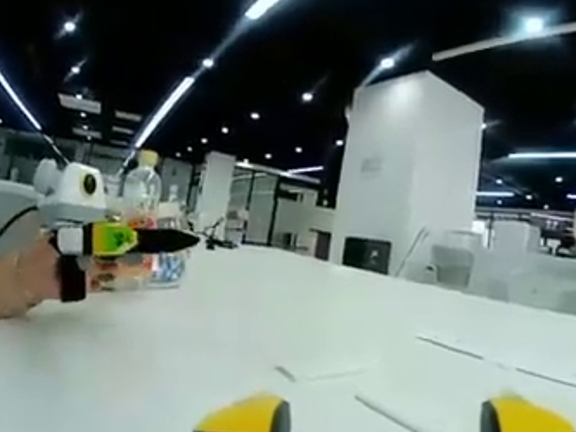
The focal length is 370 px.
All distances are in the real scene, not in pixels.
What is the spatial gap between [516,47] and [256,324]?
11.298ft

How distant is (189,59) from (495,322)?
171.69 inches

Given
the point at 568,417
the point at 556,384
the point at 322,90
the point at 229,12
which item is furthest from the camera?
the point at 322,90

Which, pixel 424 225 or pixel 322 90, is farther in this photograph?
pixel 322 90

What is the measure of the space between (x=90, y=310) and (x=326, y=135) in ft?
17.132

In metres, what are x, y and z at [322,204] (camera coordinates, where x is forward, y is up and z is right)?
(5.082, 0.155, 0.481)

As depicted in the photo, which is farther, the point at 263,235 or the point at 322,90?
the point at 263,235

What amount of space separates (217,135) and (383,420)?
612.1cm

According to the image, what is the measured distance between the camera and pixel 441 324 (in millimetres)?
624

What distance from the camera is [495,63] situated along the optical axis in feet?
9.761

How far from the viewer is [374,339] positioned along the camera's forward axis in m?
0.496

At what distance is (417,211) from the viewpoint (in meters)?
3.039

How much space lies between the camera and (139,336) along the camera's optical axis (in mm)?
383

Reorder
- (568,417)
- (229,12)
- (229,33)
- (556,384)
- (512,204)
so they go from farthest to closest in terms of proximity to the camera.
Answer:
(512,204) → (229,33) → (229,12) → (556,384) → (568,417)

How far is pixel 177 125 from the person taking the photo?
244.34 inches

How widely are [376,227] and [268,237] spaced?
2.577 metres

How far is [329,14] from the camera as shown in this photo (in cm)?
294.2

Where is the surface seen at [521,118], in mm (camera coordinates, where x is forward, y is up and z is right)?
(3798, 1297, 2872)

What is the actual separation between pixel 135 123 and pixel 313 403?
269.03 inches

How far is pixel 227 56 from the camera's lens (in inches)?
157.72

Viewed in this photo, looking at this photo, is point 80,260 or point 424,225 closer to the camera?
point 80,260

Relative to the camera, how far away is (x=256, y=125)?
579.0 centimetres

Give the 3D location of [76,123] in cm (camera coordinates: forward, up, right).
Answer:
(593.9, 171.1, -410.6)
